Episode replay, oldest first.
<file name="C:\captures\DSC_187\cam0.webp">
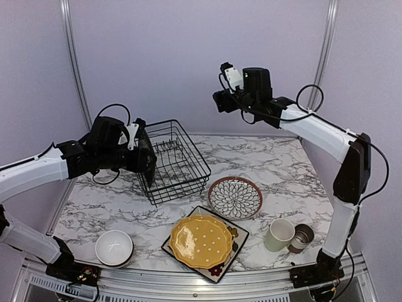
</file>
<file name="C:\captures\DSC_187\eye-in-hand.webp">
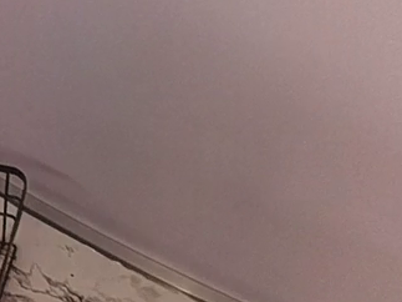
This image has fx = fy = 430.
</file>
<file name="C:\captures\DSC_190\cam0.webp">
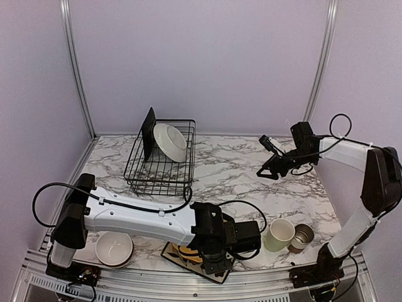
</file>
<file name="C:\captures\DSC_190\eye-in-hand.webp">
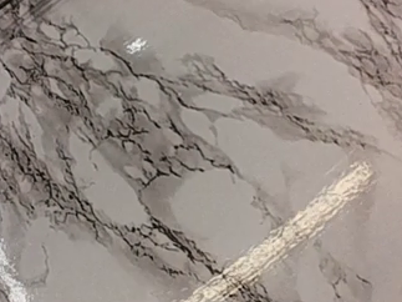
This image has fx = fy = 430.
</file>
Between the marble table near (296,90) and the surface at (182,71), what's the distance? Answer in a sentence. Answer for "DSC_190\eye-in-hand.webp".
I'd say 7.1 cm.
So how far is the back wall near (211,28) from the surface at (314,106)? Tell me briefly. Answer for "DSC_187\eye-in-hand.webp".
10.9 cm
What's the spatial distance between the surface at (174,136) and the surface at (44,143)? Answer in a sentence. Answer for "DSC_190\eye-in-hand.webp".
I get 8.6 cm.
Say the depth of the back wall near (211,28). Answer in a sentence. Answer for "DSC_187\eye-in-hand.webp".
Its depth is about 34.8 cm.
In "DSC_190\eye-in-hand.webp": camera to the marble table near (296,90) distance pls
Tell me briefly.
24.6 cm, roughly.
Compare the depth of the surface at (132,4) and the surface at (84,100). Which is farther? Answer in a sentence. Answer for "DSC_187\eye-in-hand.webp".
The surface at (84,100) sits farther back.
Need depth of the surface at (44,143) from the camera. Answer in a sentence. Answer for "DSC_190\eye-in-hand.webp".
That's 26.2 cm.
